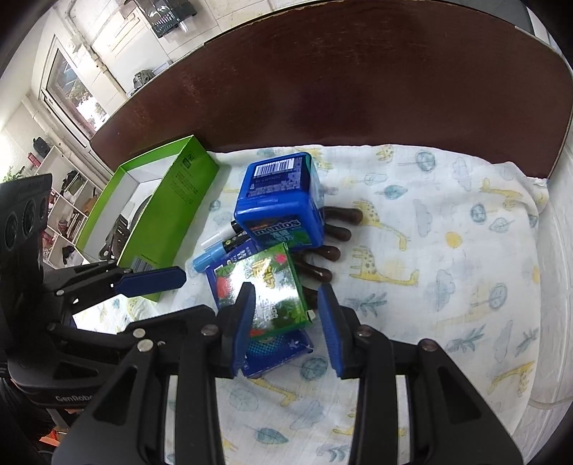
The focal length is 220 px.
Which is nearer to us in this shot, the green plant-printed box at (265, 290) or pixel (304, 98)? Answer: green plant-printed box at (265, 290)
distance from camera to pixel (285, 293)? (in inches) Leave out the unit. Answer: 5.4
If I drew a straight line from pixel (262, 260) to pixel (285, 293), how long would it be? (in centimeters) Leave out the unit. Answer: 3.1
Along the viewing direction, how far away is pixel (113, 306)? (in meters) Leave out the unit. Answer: 0.246
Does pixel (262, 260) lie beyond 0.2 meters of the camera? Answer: no
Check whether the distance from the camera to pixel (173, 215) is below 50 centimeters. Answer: yes
